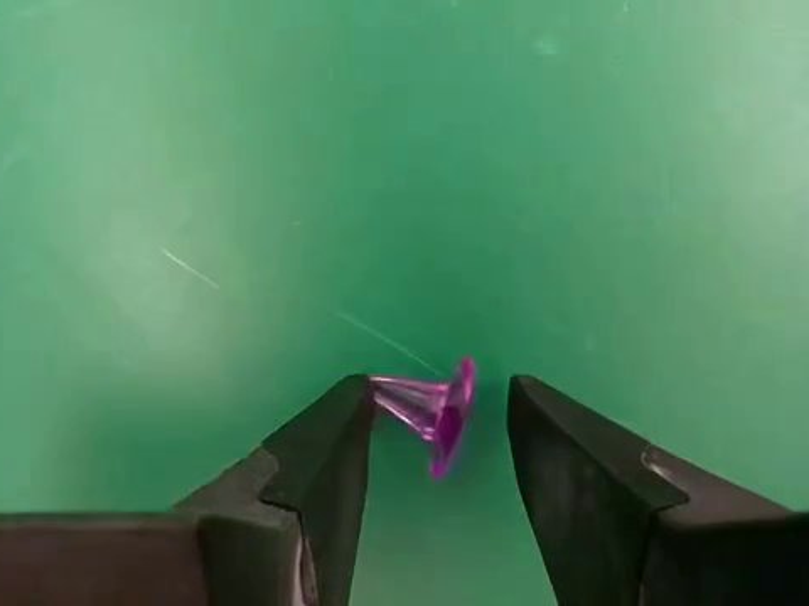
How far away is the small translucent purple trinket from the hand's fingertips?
About 0.004 metres.
